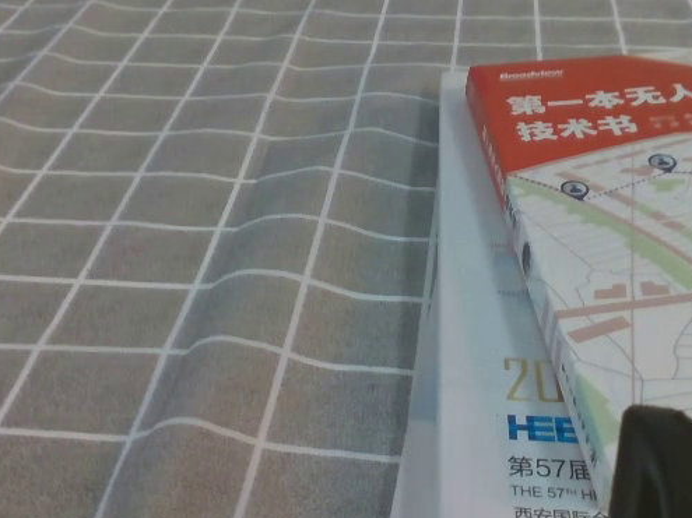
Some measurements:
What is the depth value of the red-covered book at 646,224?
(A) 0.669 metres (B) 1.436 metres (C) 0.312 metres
(C) 0.312 metres
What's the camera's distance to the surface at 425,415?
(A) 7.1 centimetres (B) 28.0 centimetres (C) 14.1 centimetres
(B) 28.0 centimetres
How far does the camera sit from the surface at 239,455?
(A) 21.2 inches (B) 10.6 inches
(B) 10.6 inches
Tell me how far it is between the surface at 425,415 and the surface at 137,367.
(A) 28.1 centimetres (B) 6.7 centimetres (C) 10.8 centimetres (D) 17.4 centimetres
(C) 10.8 centimetres
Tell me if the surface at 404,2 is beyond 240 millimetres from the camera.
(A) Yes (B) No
(A) Yes
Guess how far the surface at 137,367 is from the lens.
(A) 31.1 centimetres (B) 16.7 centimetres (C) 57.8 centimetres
(A) 31.1 centimetres
